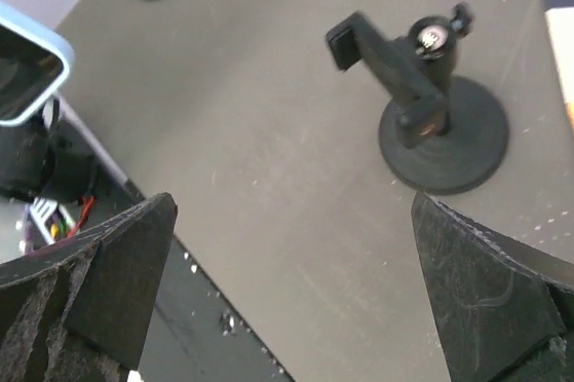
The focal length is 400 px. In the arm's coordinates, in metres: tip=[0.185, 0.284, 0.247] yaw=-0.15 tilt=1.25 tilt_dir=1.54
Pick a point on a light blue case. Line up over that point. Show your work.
Light blue case: at (63, 48)
Where the gripper would land: (384, 256)
Gap right in the picture ≈ -0.114 m
Gap up in the picture ≈ 0.081 m
Picture right, in the arm's axes = (cos(yaw), sin(yaw)) = (cos(-0.15), sin(-0.15)) = (0.989, -0.149)
Picture up, in the arm's axes = (-sin(yaw), cos(yaw)) = (0.149, 0.989)
Move = gap right × picture right + gap up × picture up = -0.114 × (0.989, -0.149) + 0.081 × (0.149, 0.989) = (-0.101, 0.097) m
Target = tip + move = (0.185, 0.284) + (-0.101, 0.097) = (0.084, 0.381) m
Length of the move = √((-0.101)² + 0.097²) = 0.140 m
Lined up to begin with (within 0.02 m)? 0.140 ≥ 0.02, so no
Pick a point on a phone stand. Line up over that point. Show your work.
Phone stand: at (432, 127)
Where the gripper would land: (384, 256)
Gap right in the picture ≈ 0.053 m
Gap up in the picture ≈ 0.045 m
Picture right, in the arm's axes = (cos(yaw), sin(yaw)) = (cos(-0.15), sin(-0.15)) = (0.989, -0.149)
Picture up, in the arm's axes = (-sin(yaw), cos(yaw)) = (0.149, 0.989)
Move = gap right × picture right + gap up × picture up = 0.053 × (0.989, -0.149) + 0.045 × (0.149, 0.989) = (0.059, 0.037) m
Target = tip + move = (0.185, 0.284) + (0.059, 0.037) = (0.244, 0.321) m
Length of the move = √(0.059² + 0.037²) = 0.070 m
Lined up to begin with (within 0.02 m)? 0.070 ≥ 0.02, so no
